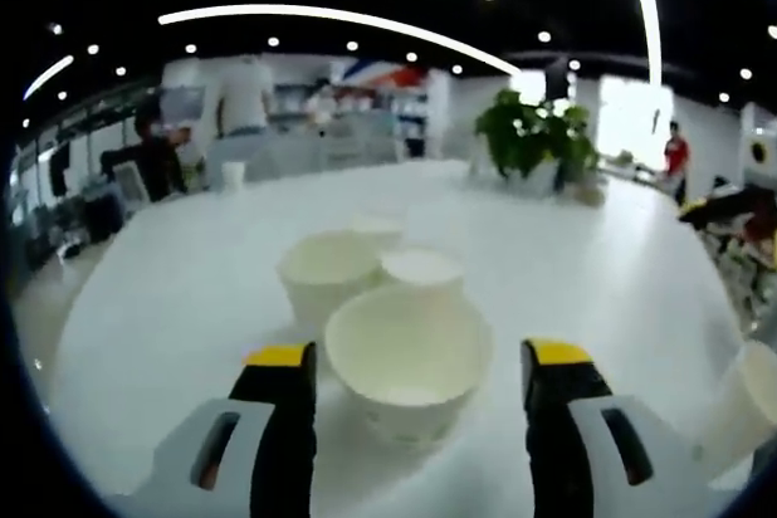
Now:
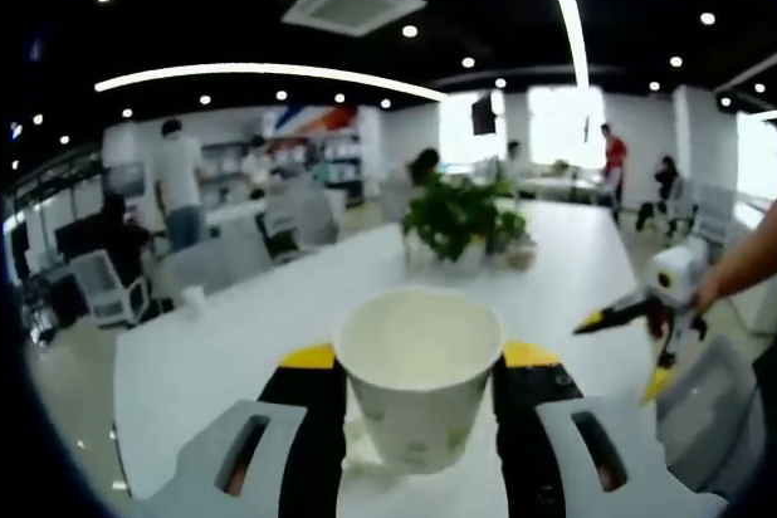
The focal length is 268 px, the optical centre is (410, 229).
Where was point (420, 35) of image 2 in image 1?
[499, 0]
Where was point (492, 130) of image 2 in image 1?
[564, 96]
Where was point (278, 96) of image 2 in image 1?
[349, 46]
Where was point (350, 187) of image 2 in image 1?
[412, 146]
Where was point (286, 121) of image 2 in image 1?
[354, 72]
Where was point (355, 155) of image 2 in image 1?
[421, 114]
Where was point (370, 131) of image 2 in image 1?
[439, 94]
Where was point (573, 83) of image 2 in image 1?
[647, 79]
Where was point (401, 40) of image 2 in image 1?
[479, 3]
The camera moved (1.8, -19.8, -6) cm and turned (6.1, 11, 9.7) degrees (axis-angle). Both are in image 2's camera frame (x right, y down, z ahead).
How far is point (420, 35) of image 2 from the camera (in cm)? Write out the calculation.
In image 1: (499, 0)
Lens distortion: too large to triangulate
Depth by eye ~ 314.3 cm
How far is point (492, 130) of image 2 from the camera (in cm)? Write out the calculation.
In image 1: (564, 96)
Lens distortion: too large to triangulate
Depth by eye ~ 197.0 cm
